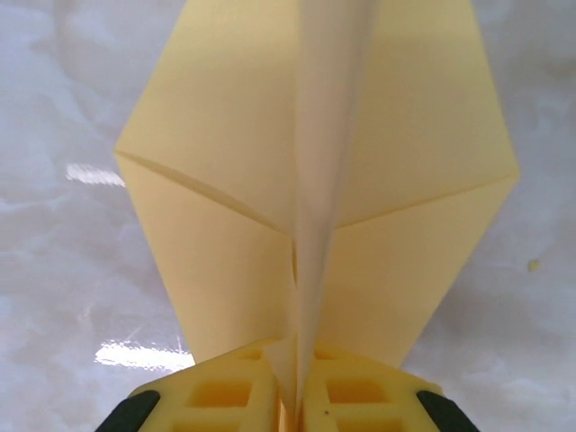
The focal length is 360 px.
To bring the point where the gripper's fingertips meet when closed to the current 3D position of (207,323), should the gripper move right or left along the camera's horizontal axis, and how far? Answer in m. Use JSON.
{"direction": "left", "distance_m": 0.024}

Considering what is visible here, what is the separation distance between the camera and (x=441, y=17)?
0.091 m

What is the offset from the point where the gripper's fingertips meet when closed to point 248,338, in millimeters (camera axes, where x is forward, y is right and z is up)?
(5, -12, 2)

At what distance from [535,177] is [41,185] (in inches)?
5.44

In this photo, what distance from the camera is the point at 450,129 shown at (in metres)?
0.092

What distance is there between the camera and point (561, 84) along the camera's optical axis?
0.093 meters

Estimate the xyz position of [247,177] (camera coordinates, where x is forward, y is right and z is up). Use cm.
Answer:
(9.0, -1.0, 1.1)

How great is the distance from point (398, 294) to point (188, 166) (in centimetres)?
6.6

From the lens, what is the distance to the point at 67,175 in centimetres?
9.9

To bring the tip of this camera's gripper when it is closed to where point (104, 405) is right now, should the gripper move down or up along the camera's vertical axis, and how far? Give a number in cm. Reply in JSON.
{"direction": "down", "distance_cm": 2.3}

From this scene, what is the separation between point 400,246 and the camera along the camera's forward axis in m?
0.093

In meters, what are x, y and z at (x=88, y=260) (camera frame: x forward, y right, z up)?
(0.103, -0.058, -0.012)

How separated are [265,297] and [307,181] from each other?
0.032 meters

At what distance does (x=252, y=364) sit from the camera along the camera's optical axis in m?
0.073

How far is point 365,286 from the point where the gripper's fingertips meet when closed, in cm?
2.7

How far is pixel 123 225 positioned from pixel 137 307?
0.98 inches

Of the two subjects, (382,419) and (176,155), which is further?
(176,155)

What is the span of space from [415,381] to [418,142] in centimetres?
5.7

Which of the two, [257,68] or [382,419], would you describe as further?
[257,68]

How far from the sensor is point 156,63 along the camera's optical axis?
3.69 inches

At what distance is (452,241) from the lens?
0.096m

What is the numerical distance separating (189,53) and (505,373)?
0.129 metres

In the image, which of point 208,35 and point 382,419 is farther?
point 208,35

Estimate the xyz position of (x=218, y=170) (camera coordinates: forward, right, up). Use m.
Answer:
(0.090, -0.018, 0.013)

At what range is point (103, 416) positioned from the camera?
0.362ft
